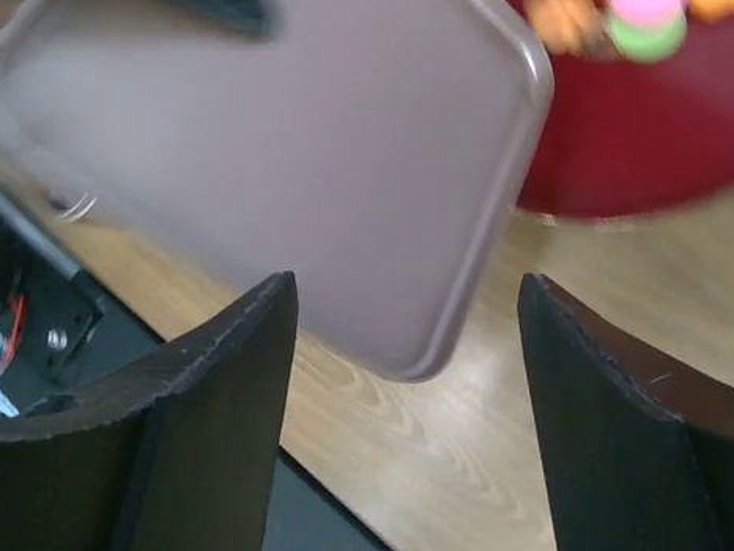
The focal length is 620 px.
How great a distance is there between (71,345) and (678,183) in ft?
1.511

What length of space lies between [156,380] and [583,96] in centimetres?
38.3

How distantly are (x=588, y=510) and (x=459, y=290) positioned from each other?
0.168 m

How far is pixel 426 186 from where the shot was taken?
0.868 ft

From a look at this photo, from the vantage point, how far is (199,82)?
8.58 inches

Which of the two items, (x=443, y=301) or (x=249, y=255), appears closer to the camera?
(x=249, y=255)

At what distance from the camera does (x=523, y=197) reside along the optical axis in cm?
39.9

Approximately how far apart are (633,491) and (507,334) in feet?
1.037

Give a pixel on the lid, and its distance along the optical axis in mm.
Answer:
(255, 120), 228 mm

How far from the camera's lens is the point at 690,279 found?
1.185 ft

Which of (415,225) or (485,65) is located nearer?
(415,225)

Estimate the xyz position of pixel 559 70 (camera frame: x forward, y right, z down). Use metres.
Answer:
(0.403, 0.129, -0.141)

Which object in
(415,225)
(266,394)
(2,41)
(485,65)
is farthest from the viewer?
(485,65)

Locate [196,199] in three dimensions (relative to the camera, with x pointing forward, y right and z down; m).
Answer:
(0.213, -0.060, -0.028)

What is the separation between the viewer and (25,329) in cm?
51.0

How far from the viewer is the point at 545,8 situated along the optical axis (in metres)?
0.394

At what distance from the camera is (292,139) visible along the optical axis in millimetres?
234

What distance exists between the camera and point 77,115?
0.646 ft
